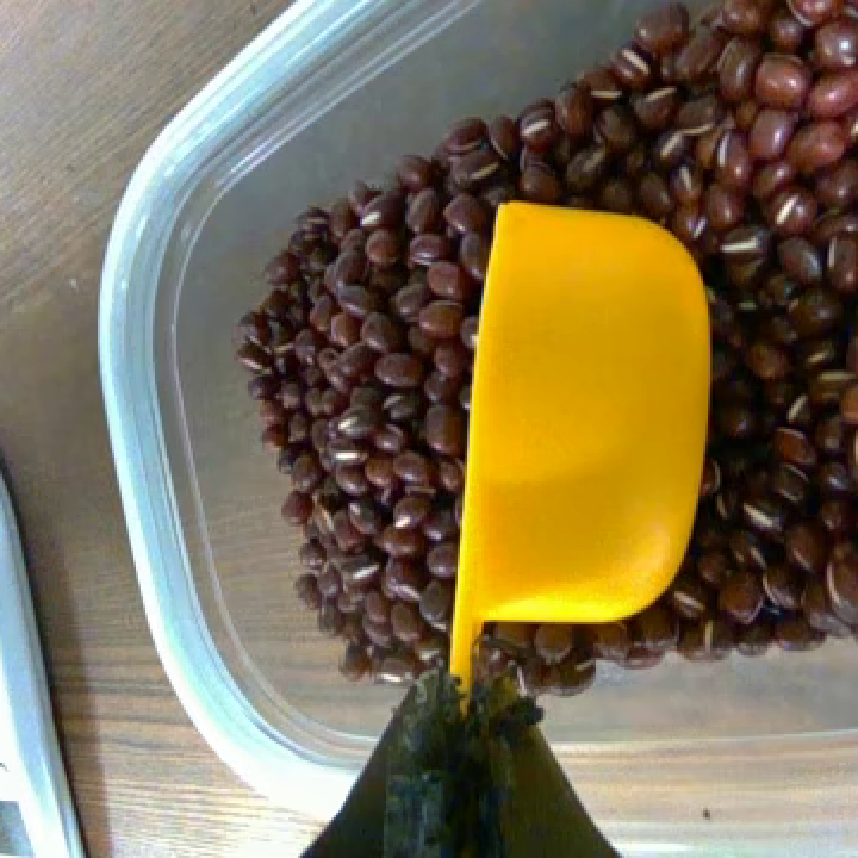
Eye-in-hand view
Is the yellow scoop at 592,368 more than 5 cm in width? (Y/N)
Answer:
N.
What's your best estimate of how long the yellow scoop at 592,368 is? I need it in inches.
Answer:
About 2.2 in.
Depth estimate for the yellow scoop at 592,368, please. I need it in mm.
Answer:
About 102 mm.
